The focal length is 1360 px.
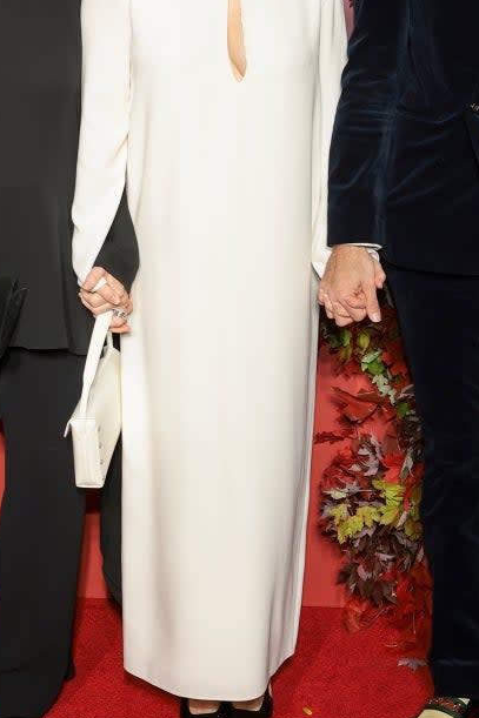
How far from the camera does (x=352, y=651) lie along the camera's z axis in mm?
3266

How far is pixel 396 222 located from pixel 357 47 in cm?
35

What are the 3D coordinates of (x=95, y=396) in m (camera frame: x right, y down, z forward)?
(-0.28, 0.07, 2.67)

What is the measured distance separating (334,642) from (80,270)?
1.21 meters

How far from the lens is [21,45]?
2596mm

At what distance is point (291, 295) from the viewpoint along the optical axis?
2662 mm

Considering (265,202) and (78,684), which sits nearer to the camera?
(265,202)

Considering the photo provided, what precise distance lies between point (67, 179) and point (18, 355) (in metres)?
0.38

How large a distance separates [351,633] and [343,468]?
41cm

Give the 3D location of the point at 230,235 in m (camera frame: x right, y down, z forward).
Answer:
(-0.02, -0.24, 2.58)

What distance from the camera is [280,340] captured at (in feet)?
8.74

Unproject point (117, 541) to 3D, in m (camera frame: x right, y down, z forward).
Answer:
(-0.27, 0.40, 3.05)

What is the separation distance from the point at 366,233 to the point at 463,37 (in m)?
0.41

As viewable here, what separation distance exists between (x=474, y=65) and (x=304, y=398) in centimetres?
75

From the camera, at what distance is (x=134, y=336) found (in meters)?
2.69

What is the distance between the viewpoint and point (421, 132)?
2.55 m

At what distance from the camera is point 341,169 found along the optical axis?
101 inches

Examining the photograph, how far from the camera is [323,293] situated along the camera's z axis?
267 cm

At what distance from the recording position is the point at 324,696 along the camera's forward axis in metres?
3.07

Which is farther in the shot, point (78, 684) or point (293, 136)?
point (78, 684)
